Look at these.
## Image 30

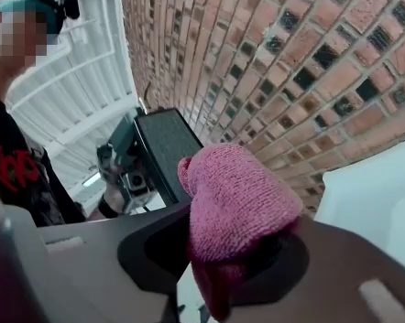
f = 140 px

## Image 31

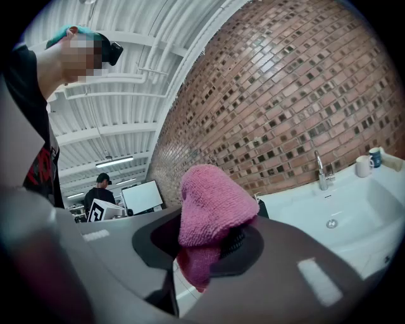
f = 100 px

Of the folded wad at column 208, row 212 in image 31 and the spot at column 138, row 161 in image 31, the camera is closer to the folded wad at column 208, row 212 in image 31.
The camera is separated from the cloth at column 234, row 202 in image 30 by 71 millimeters.
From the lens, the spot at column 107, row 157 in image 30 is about 231 millimeters away.
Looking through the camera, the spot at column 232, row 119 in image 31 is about 797 millimeters away.
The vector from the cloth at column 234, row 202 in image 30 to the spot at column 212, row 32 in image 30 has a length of 546 millimeters.
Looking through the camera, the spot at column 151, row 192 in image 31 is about 3017 millimeters away.
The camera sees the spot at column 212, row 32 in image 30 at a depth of 351 millimeters.
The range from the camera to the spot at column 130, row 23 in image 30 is 684 millimeters.
